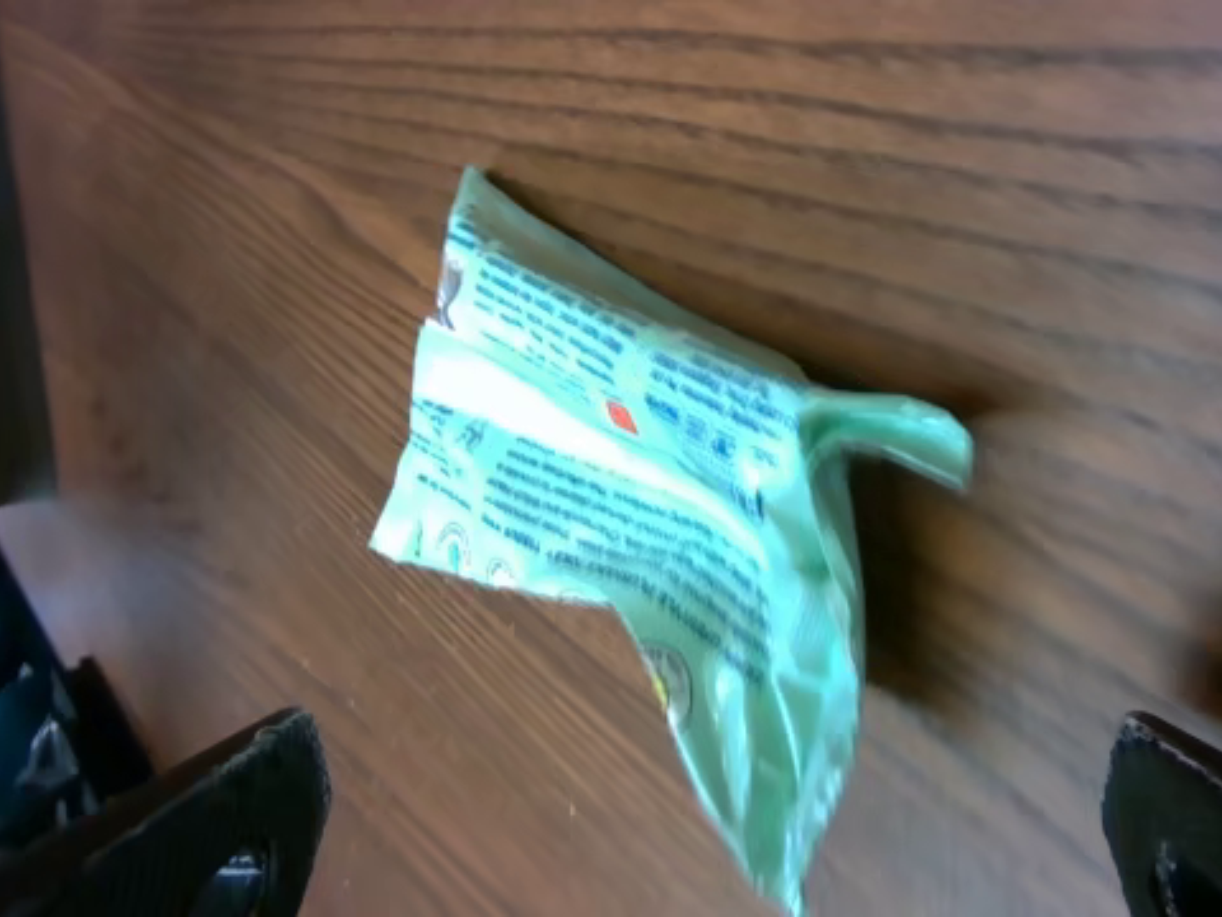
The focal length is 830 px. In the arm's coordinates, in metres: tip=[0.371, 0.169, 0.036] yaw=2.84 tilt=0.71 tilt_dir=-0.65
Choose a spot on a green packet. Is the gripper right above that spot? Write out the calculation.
Green packet: at (625, 469)
Going straight down, the gripper lands at: (832, 673)
Offset right in the picture ≈ -0.041 m
Offset up in the picture ≈ 0.023 m
Picture right, in the arm's axes = (cos(yaw), sin(yaw)) = (cos(2.84), sin(2.84)) = (-0.955, 0.297)
Picture up, in the arm's axes = (-sin(yaw), cos(yaw)) = (-0.297, -0.955)
Move = offset right * picture right + offset up * picture up = -0.041 * (-0.955, 0.297) + 0.023 * (-0.297, -0.955) = (0.032, -0.034) m
Goal = tip + move = (0.371, 0.169) + (0.032, -0.034) = (0.403, 0.135) m
Distance to move = sqrt(0.032^2 + (-0.034)^2) = 0.047 m
Lined up (within 0.02 m)? 0.047 >= 0.02, so no
